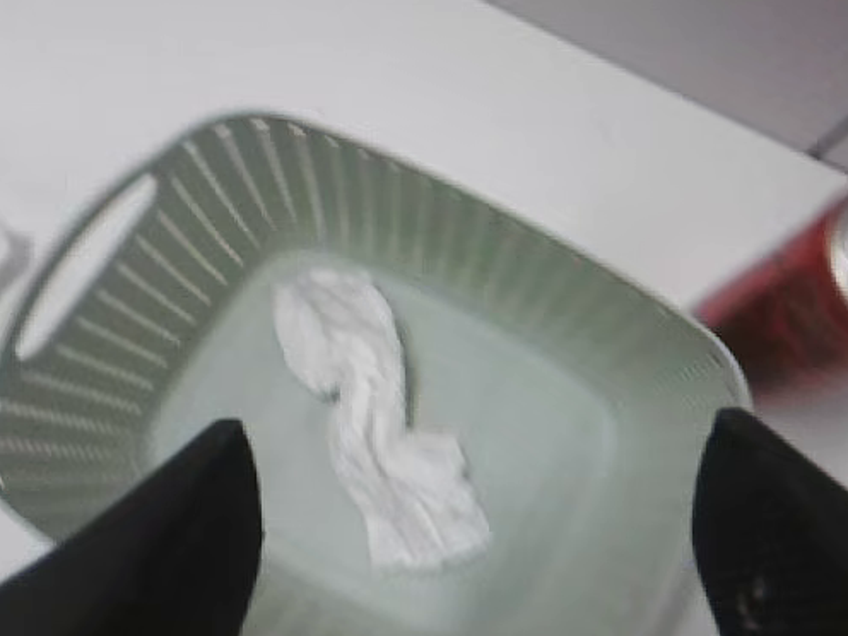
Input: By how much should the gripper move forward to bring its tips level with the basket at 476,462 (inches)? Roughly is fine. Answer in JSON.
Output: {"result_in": 8}
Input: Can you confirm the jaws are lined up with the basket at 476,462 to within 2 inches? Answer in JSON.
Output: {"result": false}
